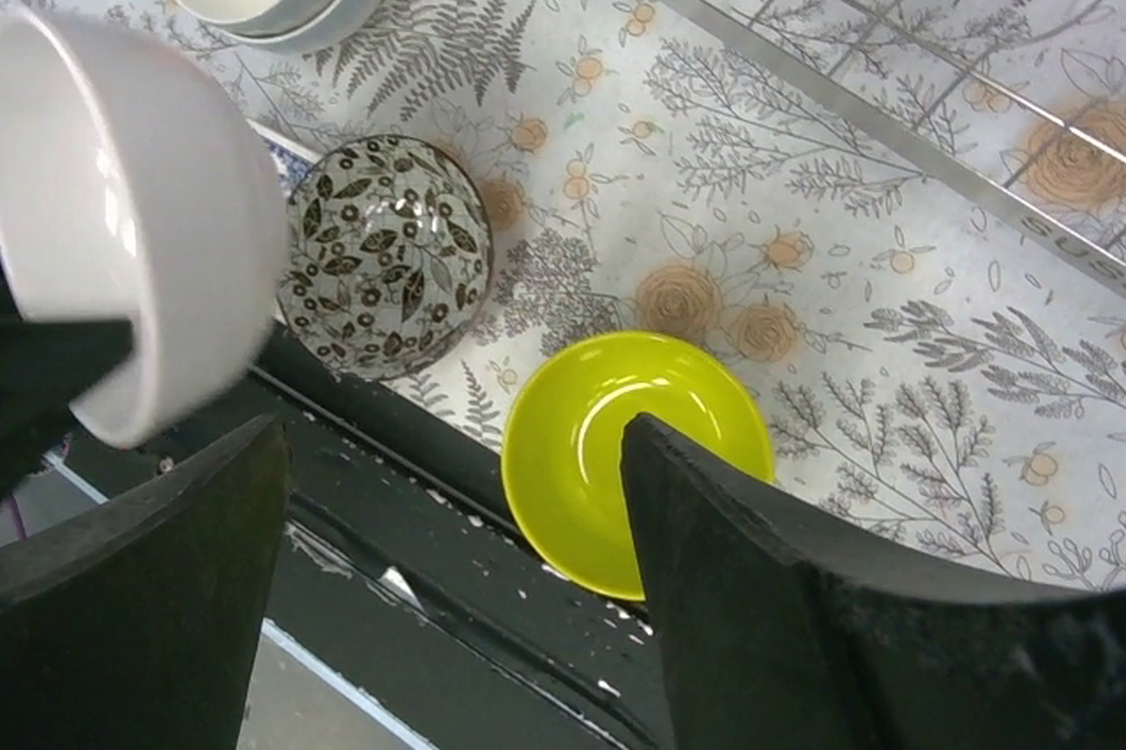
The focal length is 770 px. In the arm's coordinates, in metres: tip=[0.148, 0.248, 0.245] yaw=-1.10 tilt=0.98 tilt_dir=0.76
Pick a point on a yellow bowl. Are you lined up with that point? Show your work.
Yellow bowl: pixel (623, 375)
Going straight down, the gripper lands at: (650, 395)
Gap right in the image: about -0.010 m
Gap up in the image: about 0.009 m
Image right, in the arm's axes = (cos(yaw), sin(yaw)) = (cos(-1.10), sin(-1.10)) = (0.454, -0.891)
Image up, in the arm's axes = (-sin(yaw), cos(yaw)) = (0.891, 0.454)
Move = gap right * image right + gap up * image up = -0.010 * (0.454, -0.891) + 0.009 * (0.891, 0.454) = (0.003, 0.013) m
Goal = tip + move = (0.148, 0.248) + (0.003, 0.013) = (0.151, 0.261) m
Length of the move = sqrt(0.003^2 + 0.013^2) = 0.013 m
Lined up (within 0.02 m)? 0.013 < 0.02, so yes
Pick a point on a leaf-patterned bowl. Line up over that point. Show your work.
Leaf-patterned bowl: pixel (385, 281)
Going straight down, the gripper lands at: (650, 395)
Gap right in the image: about -0.136 m
Gap up in the image: about 0.060 m
Image right, in the arm's axes = (cos(yaw), sin(yaw)) = (cos(-1.10), sin(-1.10)) = (0.454, -0.891)
Image up, in the arm's axes = (-sin(yaw), cos(yaw)) = (0.891, 0.454)
Move = gap right * image right + gap up * image up = -0.136 * (0.454, -0.891) + 0.060 * (0.891, 0.454) = (-0.008, 0.148) m
Goal = tip + move = (0.148, 0.248) + (-0.008, 0.148) = (0.140, 0.396) m
Length of the move = sqrt((-0.008)^2 + 0.148^2) = 0.148 m
Already lined up (within 0.02 m)? 0.148 >= 0.02, so no
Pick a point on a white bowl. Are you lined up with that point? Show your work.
White bowl: pixel (129, 180)
Going straight down, the gripper lands at: (650, 395)
Gap right in the image: about -0.061 m
Gap up in the image: about 0.049 m
Image right, in the arm's axes = (cos(yaw), sin(yaw)) = (cos(-1.10), sin(-1.10)) = (0.454, -0.891)
Image up, in the arm's axes = (-sin(yaw), cos(yaw)) = (0.891, 0.454)
Move = gap right * image right + gap up * image up = -0.061 * (0.454, -0.891) + 0.049 * (0.891, 0.454) = (0.016, 0.077) m
Goal = tip + move = (0.148, 0.248) + (0.016, 0.077) = (0.164, 0.325) m
Length of the move = sqrt(0.016^2 + 0.077^2) = 0.079 m
Lined up (within 0.02 m)? 0.079 >= 0.02, so no
